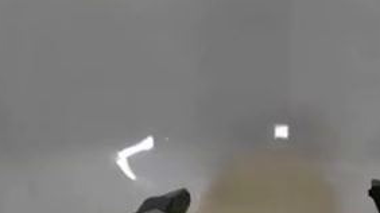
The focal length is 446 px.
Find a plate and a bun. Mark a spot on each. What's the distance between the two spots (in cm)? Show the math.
Plate: pixel (200, 11), depth: about 25.0 cm
Bun: pixel (275, 189), depth: about 26.4 cm
Difference in the image plane: about 11.2 cm
Depth difference = 26.4 - 25.0 = 1.4 cm
Distance = sqrt(difference in the image plane^2 + depth difference^2) = sqrt(11.2^2 + 1.4^2) = 11.3 cm
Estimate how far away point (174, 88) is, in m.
0.25
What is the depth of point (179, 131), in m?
0.25
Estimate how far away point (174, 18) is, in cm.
24.8
